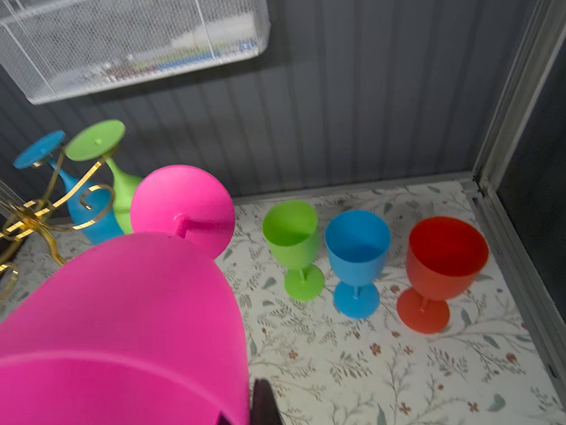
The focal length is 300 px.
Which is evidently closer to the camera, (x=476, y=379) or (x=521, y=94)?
(x=476, y=379)

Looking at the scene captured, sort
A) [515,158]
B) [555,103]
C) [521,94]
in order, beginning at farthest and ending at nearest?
[515,158] > [521,94] > [555,103]

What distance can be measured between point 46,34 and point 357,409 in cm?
64.9

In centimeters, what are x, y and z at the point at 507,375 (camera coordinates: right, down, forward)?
(29.6, 20.6, 43.3)

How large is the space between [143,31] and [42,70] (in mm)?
165

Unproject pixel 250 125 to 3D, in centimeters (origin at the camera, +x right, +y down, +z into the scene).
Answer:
(-7.2, -16.7, 62.6)

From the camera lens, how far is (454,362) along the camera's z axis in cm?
45.2

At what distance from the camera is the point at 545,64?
0.50 m

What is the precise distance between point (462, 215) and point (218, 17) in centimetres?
52.4

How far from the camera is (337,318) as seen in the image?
1.697 ft

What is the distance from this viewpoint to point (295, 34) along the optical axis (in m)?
0.50

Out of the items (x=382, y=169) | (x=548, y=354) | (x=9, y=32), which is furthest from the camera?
(x=382, y=169)

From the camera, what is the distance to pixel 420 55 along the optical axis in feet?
1.74

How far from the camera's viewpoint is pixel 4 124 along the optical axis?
63.0cm

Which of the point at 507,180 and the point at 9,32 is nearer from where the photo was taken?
the point at 9,32

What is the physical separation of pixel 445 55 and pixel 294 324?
0.48 meters

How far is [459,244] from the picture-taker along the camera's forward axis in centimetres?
40.6

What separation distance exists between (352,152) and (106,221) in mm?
495

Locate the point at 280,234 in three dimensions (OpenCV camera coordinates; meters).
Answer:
(-0.008, 0.035, 0.495)

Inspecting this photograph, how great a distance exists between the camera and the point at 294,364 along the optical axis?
48.1 centimetres

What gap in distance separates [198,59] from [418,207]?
48.1 centimetres

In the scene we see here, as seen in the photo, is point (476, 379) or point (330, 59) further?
point (330, 59)

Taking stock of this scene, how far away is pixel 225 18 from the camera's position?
0.38m
